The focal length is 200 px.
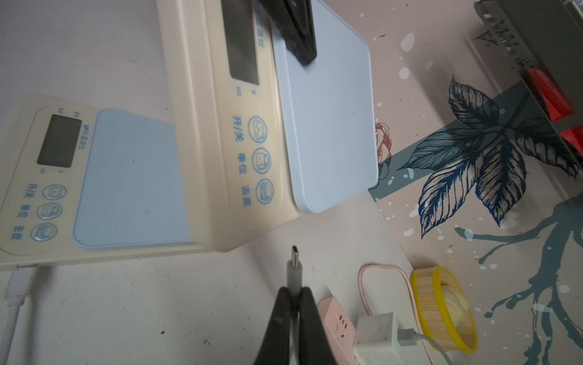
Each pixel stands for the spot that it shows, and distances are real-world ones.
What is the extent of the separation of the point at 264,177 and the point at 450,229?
0.612 m

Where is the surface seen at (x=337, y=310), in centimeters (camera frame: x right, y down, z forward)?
(6.3, 17.1, 29.0)

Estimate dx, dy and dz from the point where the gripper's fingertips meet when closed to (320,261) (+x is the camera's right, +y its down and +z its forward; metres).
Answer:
(0.046, 0.074, 0.243)

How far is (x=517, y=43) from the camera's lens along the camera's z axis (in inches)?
11.03

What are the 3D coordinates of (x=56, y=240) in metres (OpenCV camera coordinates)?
(-0.173, 0.041, 0.150)

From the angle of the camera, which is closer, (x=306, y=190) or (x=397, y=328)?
(x=306, y=190)

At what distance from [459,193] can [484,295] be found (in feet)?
0.861

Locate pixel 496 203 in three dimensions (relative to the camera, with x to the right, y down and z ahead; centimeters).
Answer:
(46.6, 5.0, 46.7)

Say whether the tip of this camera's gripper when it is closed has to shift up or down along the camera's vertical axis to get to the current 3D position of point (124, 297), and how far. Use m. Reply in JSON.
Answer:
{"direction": "down", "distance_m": 0.042}

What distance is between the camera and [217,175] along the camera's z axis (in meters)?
0.082

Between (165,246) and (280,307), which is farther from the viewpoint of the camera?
(165,246)

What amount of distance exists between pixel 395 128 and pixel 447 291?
14.59 inches

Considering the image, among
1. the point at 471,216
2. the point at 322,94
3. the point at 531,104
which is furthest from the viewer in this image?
the point at 471,216

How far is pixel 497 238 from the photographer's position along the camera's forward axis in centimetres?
48.1

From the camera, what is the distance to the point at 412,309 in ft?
1.507

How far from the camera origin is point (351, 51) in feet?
0.563

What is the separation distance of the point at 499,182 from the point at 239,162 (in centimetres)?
60.6

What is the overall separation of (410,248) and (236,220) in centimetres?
64.1

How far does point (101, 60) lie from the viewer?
0.241 meters

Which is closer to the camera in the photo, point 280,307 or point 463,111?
point 280,307

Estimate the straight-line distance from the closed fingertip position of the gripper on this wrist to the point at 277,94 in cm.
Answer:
9.7

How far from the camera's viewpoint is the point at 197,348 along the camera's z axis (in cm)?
19.1

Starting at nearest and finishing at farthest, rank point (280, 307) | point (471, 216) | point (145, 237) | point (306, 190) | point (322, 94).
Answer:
point (280, 307), point (306, 190), point (322, 94), point (145, 237), point (471, 216)

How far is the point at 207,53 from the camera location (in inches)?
3.19

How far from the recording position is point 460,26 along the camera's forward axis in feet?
1.387

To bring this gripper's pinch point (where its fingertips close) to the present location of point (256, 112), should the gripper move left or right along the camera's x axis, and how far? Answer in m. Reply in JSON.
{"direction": "left", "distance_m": 0.018}

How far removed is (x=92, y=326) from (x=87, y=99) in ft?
0.670
